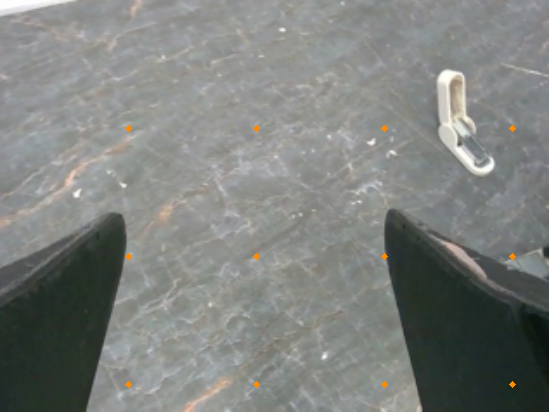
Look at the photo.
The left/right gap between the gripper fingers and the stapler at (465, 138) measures 21.9 cm to the right.
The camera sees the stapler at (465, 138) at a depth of 46.9 cm.
